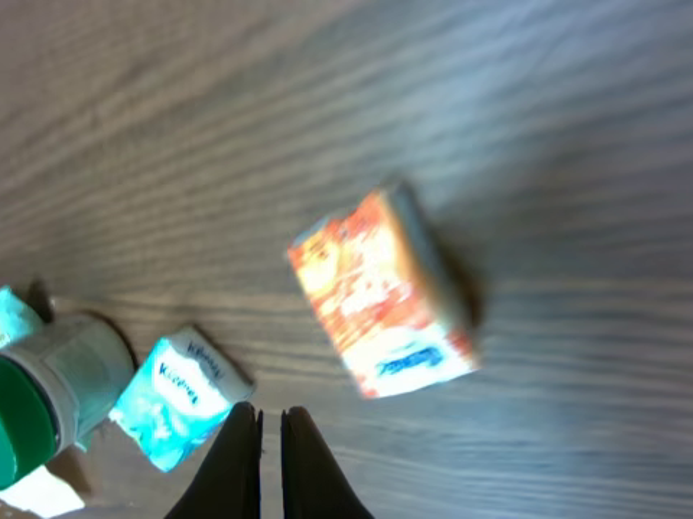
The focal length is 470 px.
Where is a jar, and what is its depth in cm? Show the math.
Position in the image: (25, 401)
Opposite edges: (6, 347), (68, 446)
Apparent span = sqrt((68 - 6)**2 + (446 - 347)**2) = 117 px
Real span ~ 6.2 cm
Distance = focal length * real span / apparent span = 470 * 6.2 / 117 = 24.9 cm
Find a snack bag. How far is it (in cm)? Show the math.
Position in the image: (389, 304)
Opposite edges: (342, 215), (427, 383)
Apparent span = sqrt((427 - 342)**2 + (383 - 215)**2) = 188 px
Real span ~ 7.1 cm
Distance = focal length * real span / apparent span = 470 * 7.1 / 188 = 17.8 cm
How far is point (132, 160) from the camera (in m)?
0.246
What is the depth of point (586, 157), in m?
0.158
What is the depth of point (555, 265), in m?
0.172
